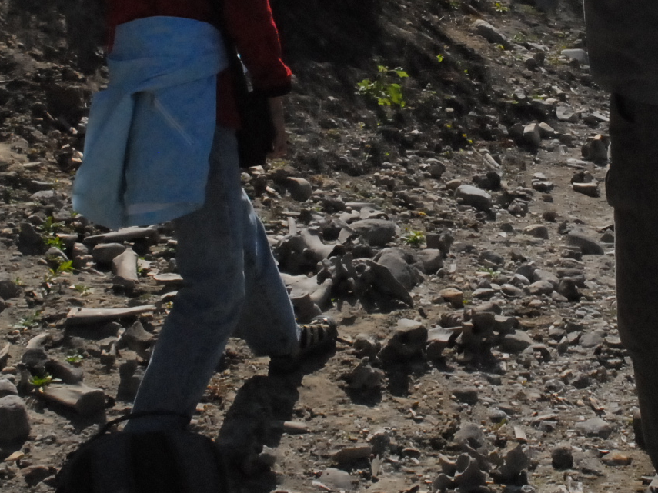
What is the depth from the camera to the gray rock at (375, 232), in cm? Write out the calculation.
Opposite edges: (348, 227), (397, 227)
Actual size across the line of sight: about 21.1 cm
Size in the image = 397 - 348 = 49 px
Focal length: about 1220 px
Depth = focal length * actual size / size in the image = 1220 * 21.1 / 49 = 525.3 cm
